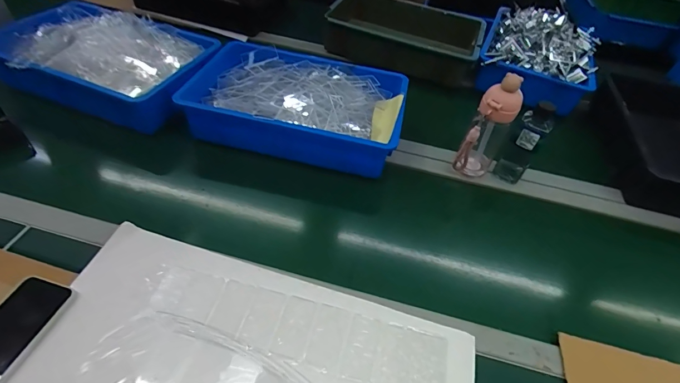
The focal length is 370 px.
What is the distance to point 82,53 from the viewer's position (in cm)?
75.2

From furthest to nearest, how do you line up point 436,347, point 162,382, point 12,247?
point 12,247 → point 436,347 → point 162,382

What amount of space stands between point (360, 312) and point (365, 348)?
4.8cm

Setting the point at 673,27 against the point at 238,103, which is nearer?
the point at 238,103

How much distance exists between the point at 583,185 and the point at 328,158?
524mm

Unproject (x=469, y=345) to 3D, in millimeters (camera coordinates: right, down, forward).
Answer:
(177, 209, 497)

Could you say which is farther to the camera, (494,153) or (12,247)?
(494,153)

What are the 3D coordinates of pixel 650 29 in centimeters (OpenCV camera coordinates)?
(119.9, -62.6, 140.8)

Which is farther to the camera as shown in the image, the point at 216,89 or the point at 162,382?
the point at 216,89

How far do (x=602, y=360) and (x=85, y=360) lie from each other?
0.66 m

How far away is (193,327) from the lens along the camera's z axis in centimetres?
48.2

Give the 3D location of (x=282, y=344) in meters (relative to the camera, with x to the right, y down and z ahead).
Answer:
(-0.075, 0.200, 0.478)

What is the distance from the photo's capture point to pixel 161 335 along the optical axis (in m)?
0.47

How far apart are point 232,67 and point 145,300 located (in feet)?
1.78

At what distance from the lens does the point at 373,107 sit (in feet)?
2.50

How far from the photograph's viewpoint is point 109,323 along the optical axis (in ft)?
1.54

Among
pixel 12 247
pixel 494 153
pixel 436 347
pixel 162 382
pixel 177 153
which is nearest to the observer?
pixel 162 382

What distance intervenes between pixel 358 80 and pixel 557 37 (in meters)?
0.57

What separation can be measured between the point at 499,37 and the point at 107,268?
1131 mm

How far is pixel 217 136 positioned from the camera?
714 millimetres

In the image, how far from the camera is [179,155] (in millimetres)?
843

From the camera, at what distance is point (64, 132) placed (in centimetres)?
102.7

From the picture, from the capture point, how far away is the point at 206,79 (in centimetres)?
76.3
